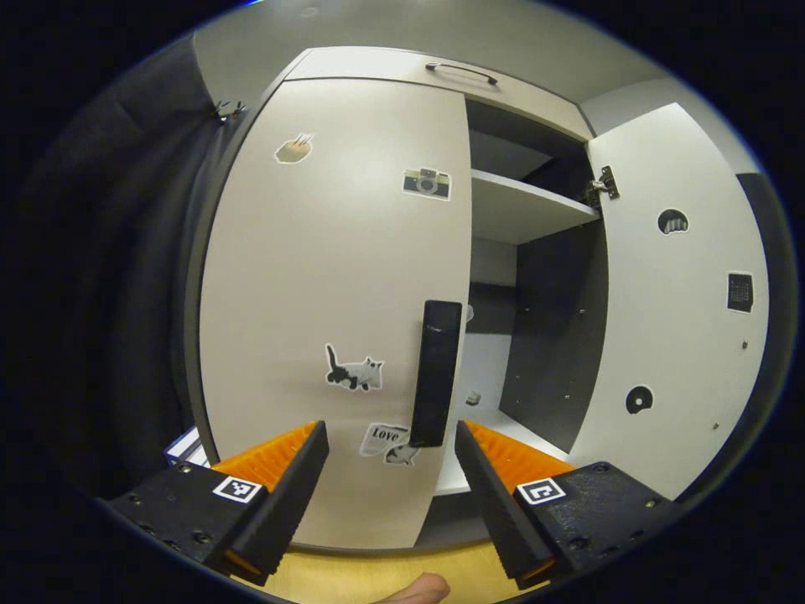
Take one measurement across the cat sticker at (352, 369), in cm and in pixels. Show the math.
True size ≈ 4.9 cm
Opposite edges: (328, 363), (381, 378)
Apparent size = sqrt((381 - 328)^2 + (378 - 363)^2) = 55 px
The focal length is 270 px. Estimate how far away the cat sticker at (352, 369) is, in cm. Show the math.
Distance from the camera = focal length * true size / apparent size = 270 * 4.9 / 55 = 24.1 cm
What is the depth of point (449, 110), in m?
0.24
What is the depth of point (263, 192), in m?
0.21
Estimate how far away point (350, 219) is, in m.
0.22
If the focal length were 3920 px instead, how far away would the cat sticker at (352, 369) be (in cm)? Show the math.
Distance from the camera = focal length * true size / apparent size = 3920 * 4.9 / 55 = 349.2 cm
